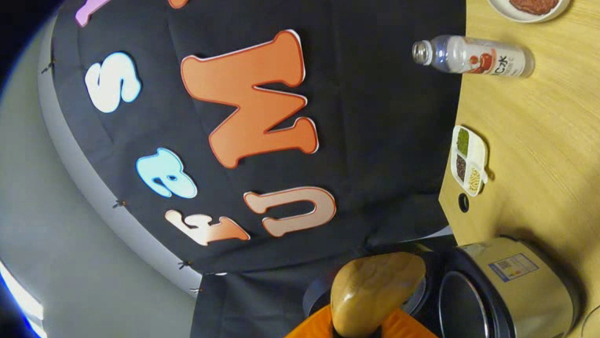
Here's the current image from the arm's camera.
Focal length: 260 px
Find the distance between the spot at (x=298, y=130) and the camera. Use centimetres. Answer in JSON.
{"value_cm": 68.7}
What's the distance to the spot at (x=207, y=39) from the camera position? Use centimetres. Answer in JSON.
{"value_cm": 51.3}
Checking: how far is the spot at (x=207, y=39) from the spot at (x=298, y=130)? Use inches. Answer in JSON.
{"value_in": 14.8}
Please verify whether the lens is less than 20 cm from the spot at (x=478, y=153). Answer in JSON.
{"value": false}
